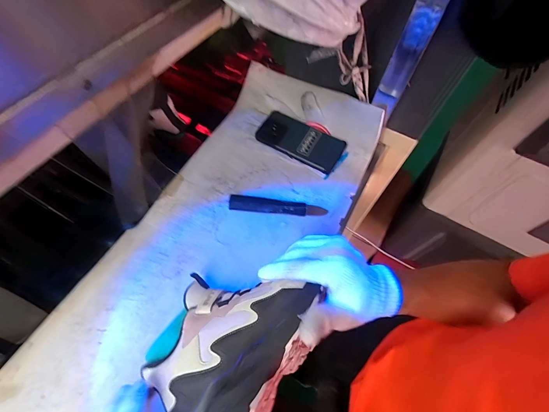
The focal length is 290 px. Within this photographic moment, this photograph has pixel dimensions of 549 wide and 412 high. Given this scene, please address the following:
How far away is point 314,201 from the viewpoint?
517 millimetres

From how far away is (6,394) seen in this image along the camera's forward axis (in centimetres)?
35.7

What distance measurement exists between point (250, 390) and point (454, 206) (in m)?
0.710

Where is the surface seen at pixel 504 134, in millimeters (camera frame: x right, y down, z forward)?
(461, -143, 585)

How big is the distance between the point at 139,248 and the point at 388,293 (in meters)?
0.362

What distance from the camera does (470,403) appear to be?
9.75 inches

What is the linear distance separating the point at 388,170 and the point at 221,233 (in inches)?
16.47

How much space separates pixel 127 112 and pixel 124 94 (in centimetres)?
2.5

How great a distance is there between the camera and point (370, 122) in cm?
52.1

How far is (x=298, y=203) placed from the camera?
0.501 metres

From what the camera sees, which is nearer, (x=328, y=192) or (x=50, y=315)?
(x=50, y=315)

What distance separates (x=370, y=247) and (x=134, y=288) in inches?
27.93

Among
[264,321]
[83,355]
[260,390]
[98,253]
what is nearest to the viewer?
[260,390]

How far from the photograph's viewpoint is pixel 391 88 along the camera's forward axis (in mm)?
675

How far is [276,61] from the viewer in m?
0.584

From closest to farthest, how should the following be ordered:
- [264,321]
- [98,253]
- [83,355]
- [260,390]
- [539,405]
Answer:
[539,405]
[260,390]
[264,321]
[83,355]
[98,253]

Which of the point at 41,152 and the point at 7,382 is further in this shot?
the point at 7,382

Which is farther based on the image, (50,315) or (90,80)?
(50,315)

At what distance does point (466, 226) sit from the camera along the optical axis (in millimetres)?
799

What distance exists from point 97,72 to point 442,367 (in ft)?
1.547

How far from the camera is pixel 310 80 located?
0.588 m

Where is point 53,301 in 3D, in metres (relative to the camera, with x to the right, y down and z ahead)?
(-0.334, 0.144, 0.442)

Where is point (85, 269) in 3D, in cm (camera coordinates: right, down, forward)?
(-30.8, 10.3, 47.6)
